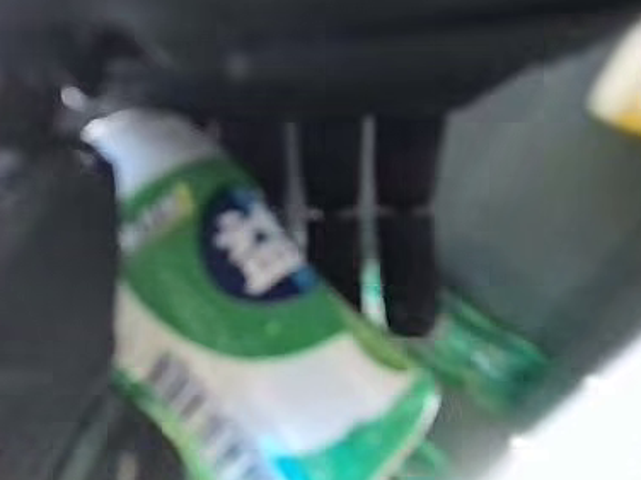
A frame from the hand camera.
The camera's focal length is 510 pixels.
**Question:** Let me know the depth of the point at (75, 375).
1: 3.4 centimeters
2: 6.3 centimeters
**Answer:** 2

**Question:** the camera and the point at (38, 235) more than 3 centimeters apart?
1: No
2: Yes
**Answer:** 2

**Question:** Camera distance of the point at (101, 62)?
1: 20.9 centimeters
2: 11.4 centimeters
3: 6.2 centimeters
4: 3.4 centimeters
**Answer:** 3

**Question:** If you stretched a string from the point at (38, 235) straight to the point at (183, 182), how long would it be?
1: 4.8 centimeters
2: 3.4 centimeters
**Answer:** 2

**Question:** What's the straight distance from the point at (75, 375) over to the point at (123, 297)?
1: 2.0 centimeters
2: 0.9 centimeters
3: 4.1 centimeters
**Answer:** 1

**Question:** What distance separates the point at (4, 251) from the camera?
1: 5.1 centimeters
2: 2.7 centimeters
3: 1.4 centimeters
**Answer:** 1

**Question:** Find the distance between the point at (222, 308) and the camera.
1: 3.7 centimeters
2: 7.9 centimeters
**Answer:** 2

